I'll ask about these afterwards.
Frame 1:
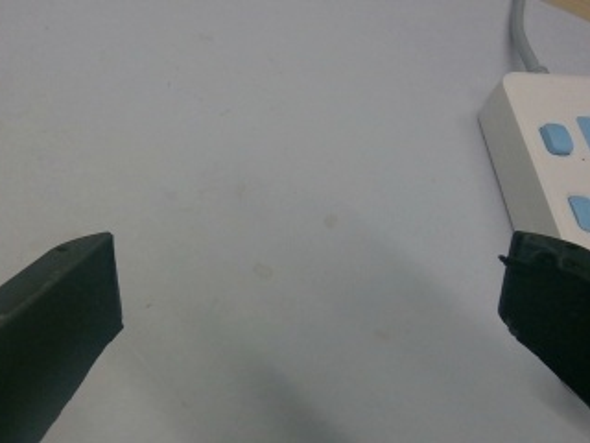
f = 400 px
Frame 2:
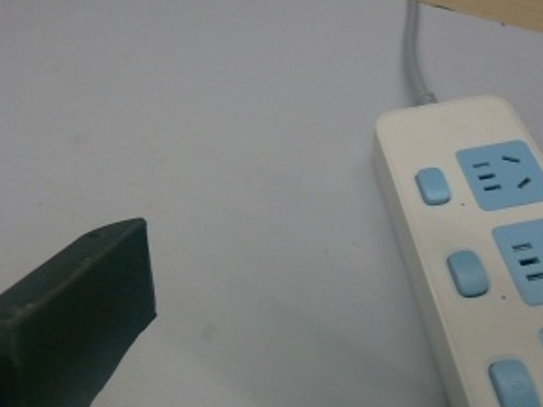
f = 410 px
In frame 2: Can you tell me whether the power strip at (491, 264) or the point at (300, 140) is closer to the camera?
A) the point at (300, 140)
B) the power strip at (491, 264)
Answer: B
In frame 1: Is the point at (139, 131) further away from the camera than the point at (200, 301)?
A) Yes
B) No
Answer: A
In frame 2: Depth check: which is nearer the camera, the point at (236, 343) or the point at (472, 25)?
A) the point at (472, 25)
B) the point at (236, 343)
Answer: B
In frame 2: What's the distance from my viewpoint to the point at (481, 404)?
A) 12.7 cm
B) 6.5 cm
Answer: A
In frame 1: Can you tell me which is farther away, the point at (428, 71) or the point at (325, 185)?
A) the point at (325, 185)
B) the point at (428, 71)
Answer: B
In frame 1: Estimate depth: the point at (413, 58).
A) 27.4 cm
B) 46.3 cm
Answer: A
